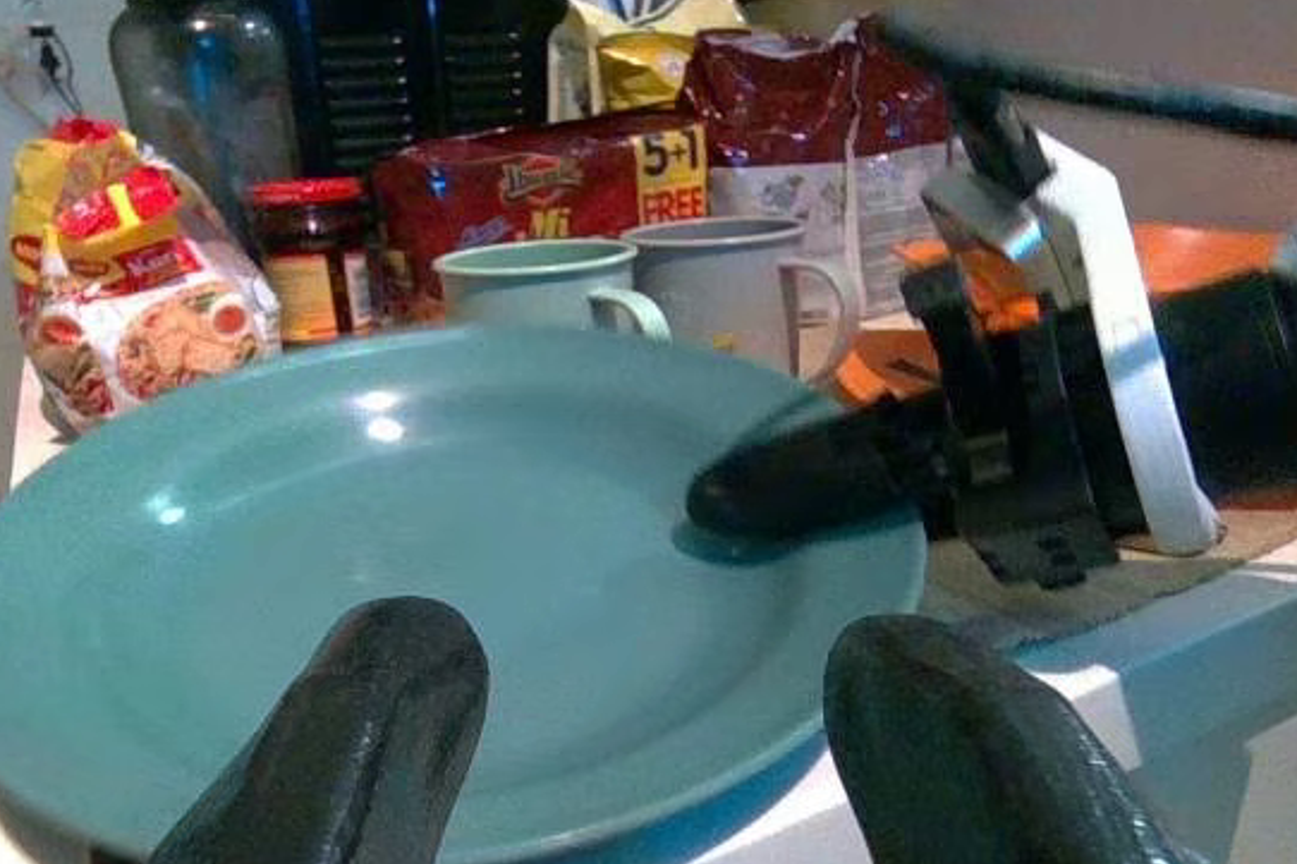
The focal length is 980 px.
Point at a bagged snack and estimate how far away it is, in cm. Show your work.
Position in the image: (611, 175)
Edge pixels: (386, 237), (705, 184)
Size in pixels = √((705 - 386)² + (237 - 184)²) = 323 px
Physical size ≈ 17.7 cm
Depth = focal length · physical size / size in pixels = 980 · 17.7 / 323 = 53.7 cm
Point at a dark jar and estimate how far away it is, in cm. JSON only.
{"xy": [312, 223], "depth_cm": 50.7}
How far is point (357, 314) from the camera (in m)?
0.53
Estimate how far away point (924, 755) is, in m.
0.08
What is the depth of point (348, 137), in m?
0.62
